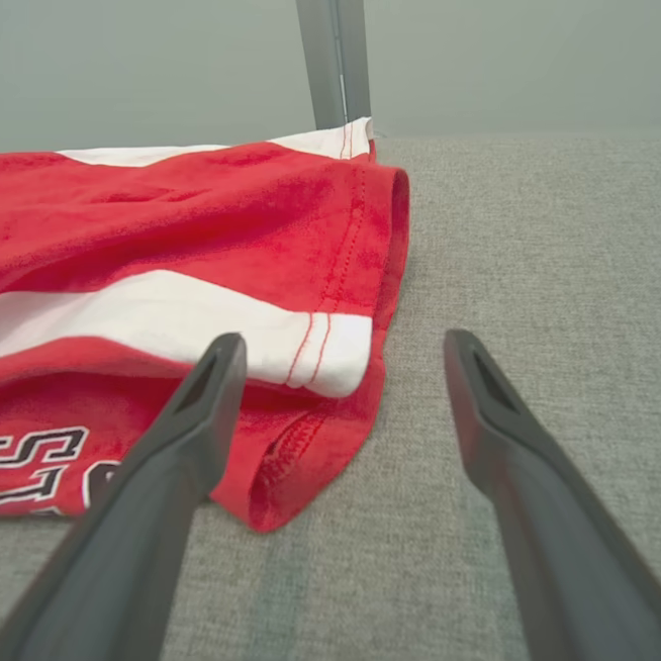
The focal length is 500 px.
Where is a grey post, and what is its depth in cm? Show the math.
Location: (331, 35)
Opposite edges: (301, 37), (365, 32)
Apparent span = √((365 − 301)² + (37 − 32)²) = 64 px
True span ≈ 7.3 cm
Depth = focal length × true span / apparent span = 500 × 7.3 / 64 = 57.0 cm
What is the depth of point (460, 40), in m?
0.551
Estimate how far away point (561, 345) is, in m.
0.163
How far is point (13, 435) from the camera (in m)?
0.135
